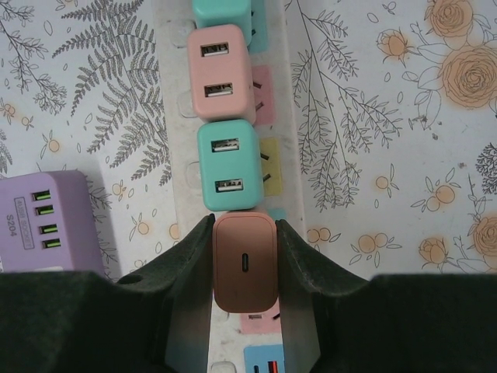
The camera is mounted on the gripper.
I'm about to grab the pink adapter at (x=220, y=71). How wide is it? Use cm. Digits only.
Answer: 2.7
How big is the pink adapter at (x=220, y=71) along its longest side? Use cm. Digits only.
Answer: 4.0
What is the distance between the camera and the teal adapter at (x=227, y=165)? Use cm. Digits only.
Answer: 13.2
